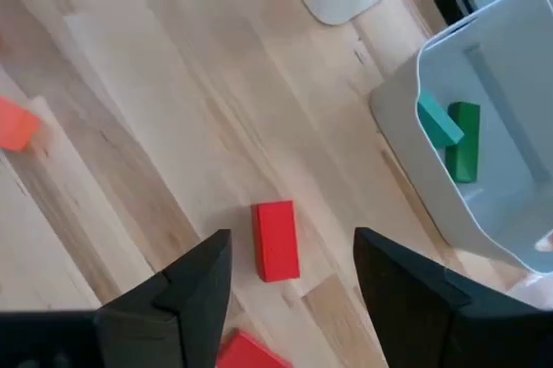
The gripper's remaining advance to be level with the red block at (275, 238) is 13 cm.
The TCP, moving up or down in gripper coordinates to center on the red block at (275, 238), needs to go 7 cm down.
